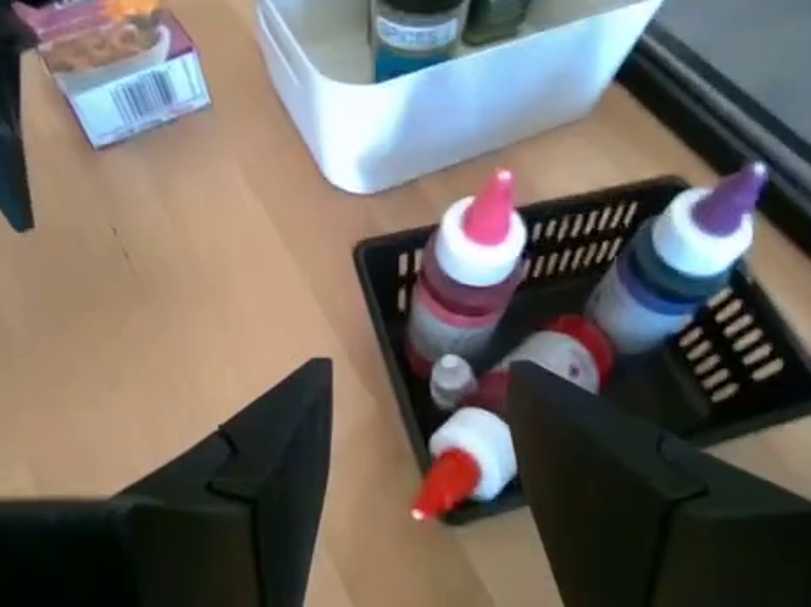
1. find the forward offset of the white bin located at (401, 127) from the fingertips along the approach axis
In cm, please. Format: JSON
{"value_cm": 18.2}
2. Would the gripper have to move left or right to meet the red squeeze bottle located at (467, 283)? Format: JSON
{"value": "right"}
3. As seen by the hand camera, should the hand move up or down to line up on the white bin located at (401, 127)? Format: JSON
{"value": "up"}
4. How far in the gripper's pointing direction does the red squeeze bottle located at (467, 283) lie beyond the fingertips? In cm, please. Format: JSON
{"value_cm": 8.5}
